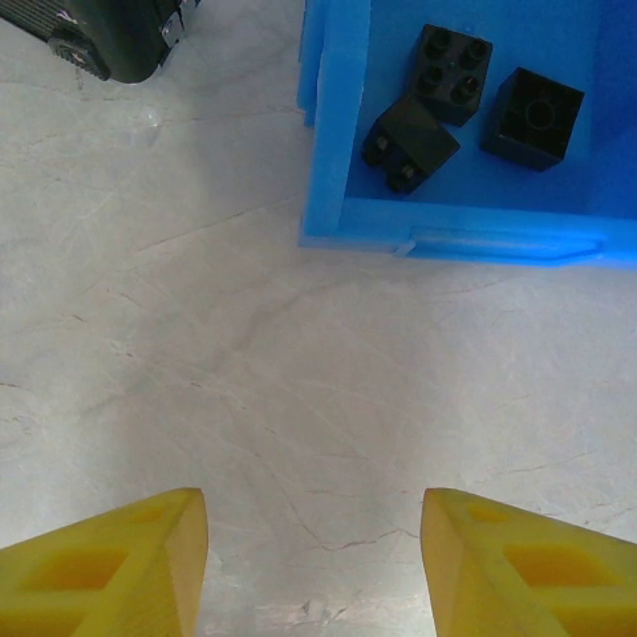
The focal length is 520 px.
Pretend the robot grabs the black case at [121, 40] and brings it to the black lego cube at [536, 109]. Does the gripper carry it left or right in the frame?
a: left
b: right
b
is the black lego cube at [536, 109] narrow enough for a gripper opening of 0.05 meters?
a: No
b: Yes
b
